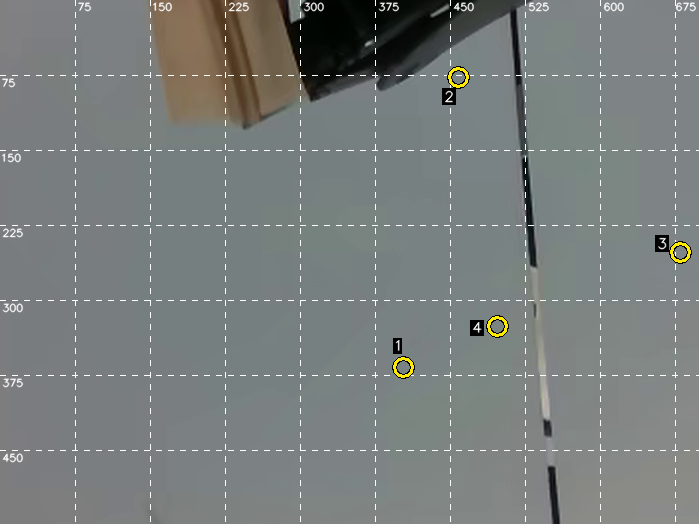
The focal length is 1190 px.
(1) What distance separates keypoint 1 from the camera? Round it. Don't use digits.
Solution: seventy centimetres
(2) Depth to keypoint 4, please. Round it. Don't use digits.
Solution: sixty-nine centimetres
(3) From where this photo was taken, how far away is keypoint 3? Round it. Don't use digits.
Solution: sixty-nine centimetres
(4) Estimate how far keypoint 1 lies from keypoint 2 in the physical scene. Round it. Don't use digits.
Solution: eighteen centimetres
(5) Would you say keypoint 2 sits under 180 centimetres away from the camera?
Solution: yep
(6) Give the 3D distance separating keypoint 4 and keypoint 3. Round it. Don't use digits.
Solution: eleven centimetres
